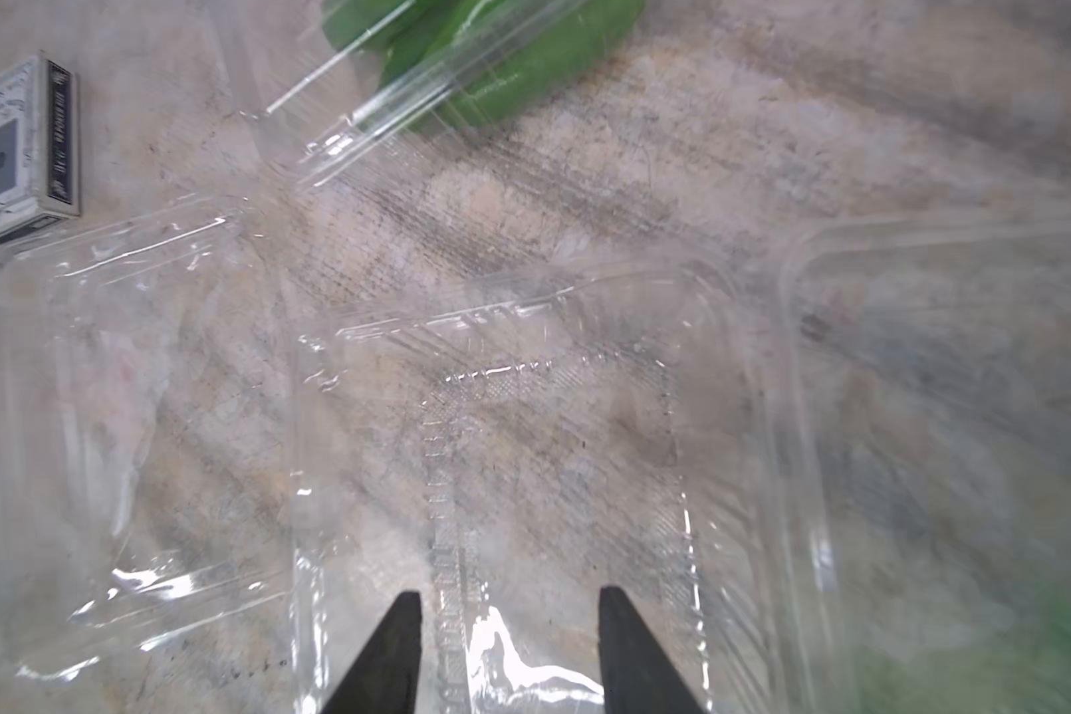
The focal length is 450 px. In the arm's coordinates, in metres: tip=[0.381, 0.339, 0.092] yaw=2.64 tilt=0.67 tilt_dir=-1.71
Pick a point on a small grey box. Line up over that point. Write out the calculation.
Small grey box: at (24, 146)
Spot straight below the gripper: (565, 547)
Offset right in the picture ≈ -0.304 m
Offset up in the picture ≈ 0.189 m
Picture right, in the arm's axes = (cos(yaw), sin(yaw)) = (cos(2.64), sin(2.64)) = (-0.877, 0.481)
Picture up, in the arm's axes = (-sin(yaw), cos(yaw)) = (-0.481, -0.877)
Move = offset right × picture right + offset up × picture up = -0.304 × (-0.877, 0.481) + 0.189 × (-0.481, -0.877) = (0.176, -0.312) m
Goal = tip + move = (0.381, 0.339) + (0.176, -0.312) = (0.557, 0.027) m
Length of the move = √(0.176² + (-0.312)²) = 0.358 m
Lined up to begin with (within 0.02 m)? 0.358 ≥ 0.02, so no
